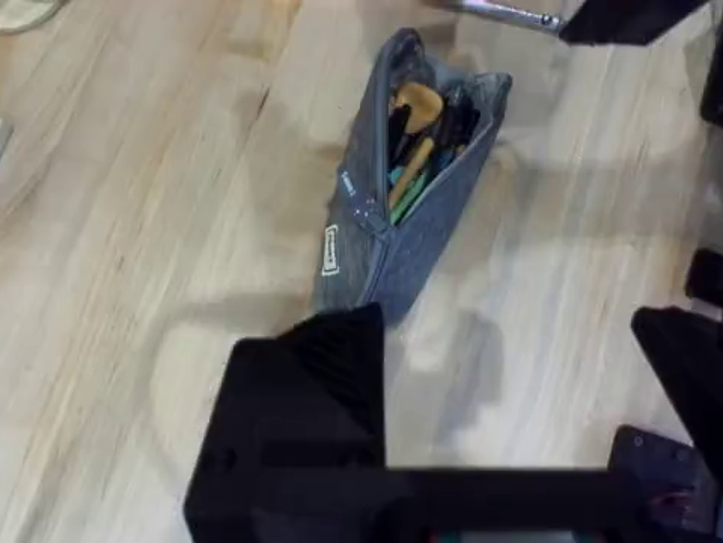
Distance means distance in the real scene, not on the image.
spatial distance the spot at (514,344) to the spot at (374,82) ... 9.5 inches.
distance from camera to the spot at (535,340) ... 18.3 inches.
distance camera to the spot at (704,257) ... 19.1 inches.
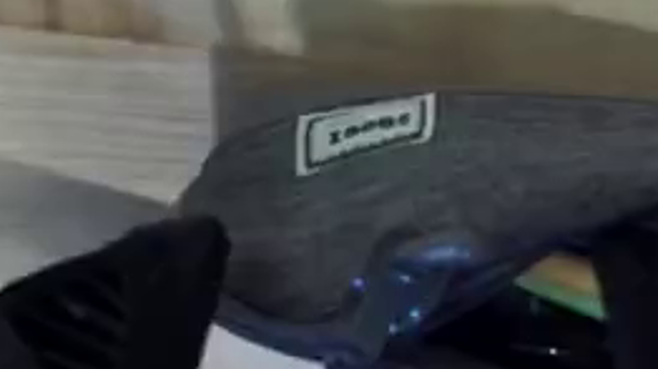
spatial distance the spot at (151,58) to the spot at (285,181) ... 2.9 inches.
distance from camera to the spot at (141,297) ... 6.6 inches.
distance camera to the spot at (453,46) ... 10.3 inches.
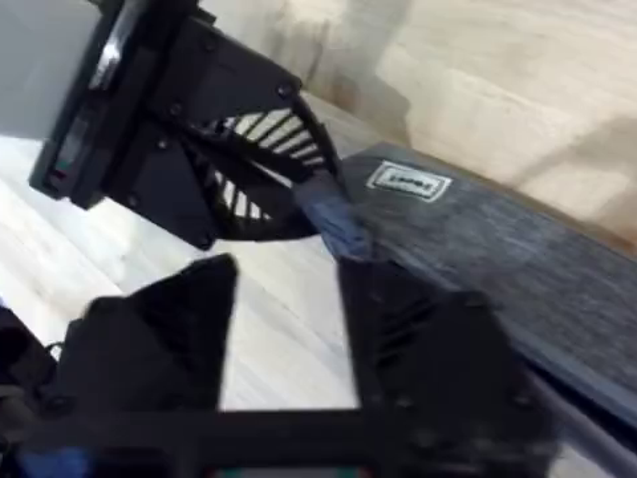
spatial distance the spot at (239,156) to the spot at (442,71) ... 5.2 inches.
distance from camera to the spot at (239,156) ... 8.4 inches.
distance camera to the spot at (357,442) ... 3.9 inches.
